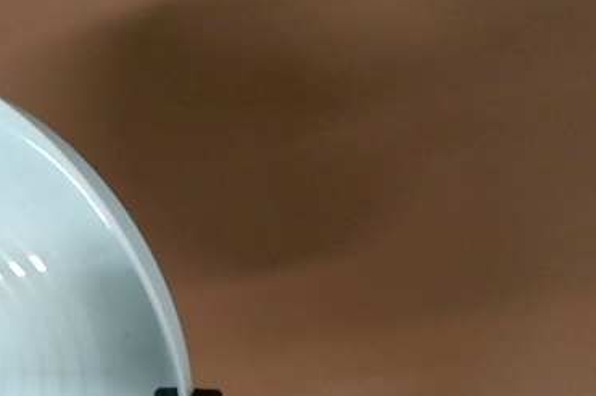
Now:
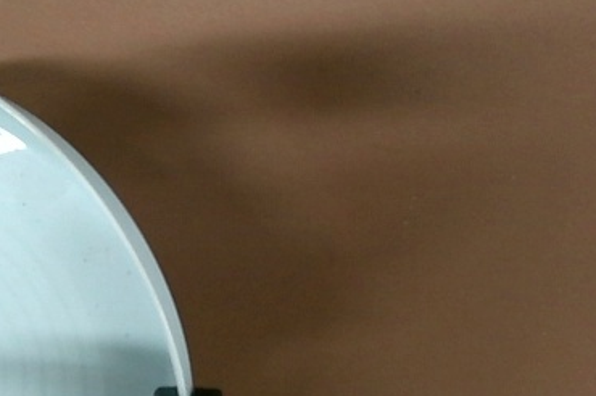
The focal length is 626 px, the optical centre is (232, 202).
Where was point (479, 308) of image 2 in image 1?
[589, 141]
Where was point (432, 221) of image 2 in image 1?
[552, 89]
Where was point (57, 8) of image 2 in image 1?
[297, 0]
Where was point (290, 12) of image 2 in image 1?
out of view
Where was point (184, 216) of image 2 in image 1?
[388, 115]
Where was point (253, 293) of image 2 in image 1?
[437, 157]
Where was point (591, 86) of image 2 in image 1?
out of view
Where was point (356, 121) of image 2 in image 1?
[495, 34]
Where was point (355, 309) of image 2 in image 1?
[505, 156]
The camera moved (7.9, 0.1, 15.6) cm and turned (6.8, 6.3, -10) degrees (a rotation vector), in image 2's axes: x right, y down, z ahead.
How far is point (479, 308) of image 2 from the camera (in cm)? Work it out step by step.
Same point in image 1: (589, 141)
Lens distortion: small
With the camera's turn undone = (589, 141) rotated by (-6.8, -6.3, 10) degrees = (502, 270)
Shift in y = 270 - 308 = -38 px
Pixels from centre = 270 - 202 = 68 px
Depth = (focal length * move down - pixels from centre * move ahead) / shift = (626 * 0.1 - 68 * 15.6) / (-38) = (62.6 - 1060.8) / (-38) = -998.2 / (-38) = 26.3 cm
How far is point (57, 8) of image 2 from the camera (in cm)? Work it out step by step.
Same point in image 1: (297, 0)
Lens distortion: small
With the camera's turn undone = (297, 0) rotated by (-6.8, -6.3, 10) degrees = (254, 88)
Shift in x = 254 - 57 = 197 px
Pixels from centre = 254 - 232 = 22 px
Depth = (focal length * move right - pixels from centre * move ahead) / shift = (626 * 7.9 - 22 * 15.6) / 197 = (4945.4 - 343.2) / 197 = 4602.2 / 197 = 23.4 cm
